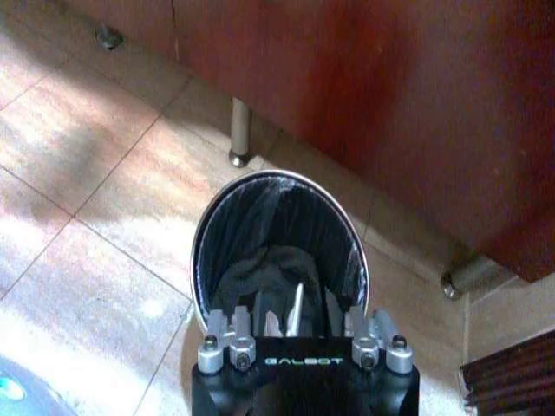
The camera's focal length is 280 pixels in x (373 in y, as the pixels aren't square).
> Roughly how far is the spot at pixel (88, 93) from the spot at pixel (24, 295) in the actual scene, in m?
0.429 m
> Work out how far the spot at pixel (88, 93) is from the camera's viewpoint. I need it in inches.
30.1 in
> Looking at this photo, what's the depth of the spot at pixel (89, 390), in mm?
499 mm
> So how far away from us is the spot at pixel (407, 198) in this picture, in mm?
536 mm
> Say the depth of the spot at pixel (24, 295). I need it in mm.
542 mm
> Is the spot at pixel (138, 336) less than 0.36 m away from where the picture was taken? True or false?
false
